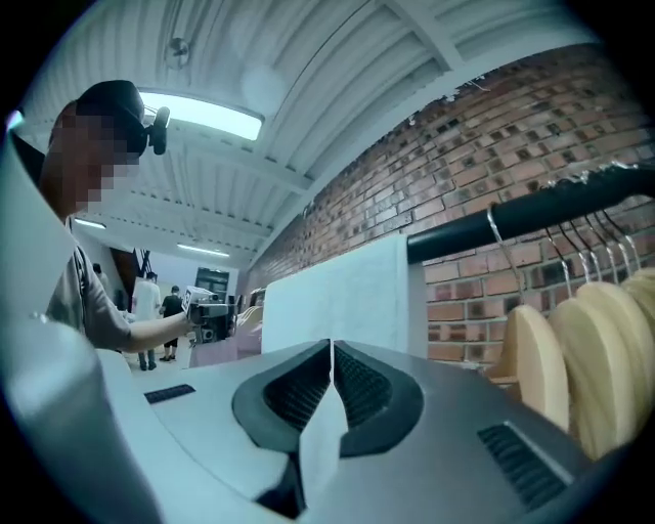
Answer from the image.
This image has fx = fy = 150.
Range to the spot at pixel 186,256? Reply in plain English.
Answer: The spot at pixel 186,256 lies at roughly 3.05 meters from the camera.
Estimate the distance from the camera to the spot at pixel 286,183. Reply in plain English.
Answer: From where the picture was taken, the spot at pixel 286,183 is about 1.50 meters away.
how far away is the spot at pixel 286,183 from the spot at pixel 210,260
Reply in plain English.
Answer: The straight-line distance between the spot at pixel 210,260 and the spot at pixel 286,183 is 3.21 meters.
Find the distance between the spot at pixel 407,246 and the camera. Reply in plain English.
Answer: The spot at pixel 407,246 lies at roughly 0.12 meters from the camera.
Estimate the distance that separates the spot at pixel 291,305 and the spot at pixel 186,256. Reply in plain English.
Answer: A straight line from the spot at pixel 291,305 to the spot at pixel 186,256 would be 4.51 meters long.
Which one is deeper in the image, the spot at pixel 382,334 or the spot at pixel 210,260? Reply in plain English.
Answer: Ranking the spot at pixel 210,260 and the spot at pixel 382,334 by depth, the farther comes out as the spot at pixel 210,260.
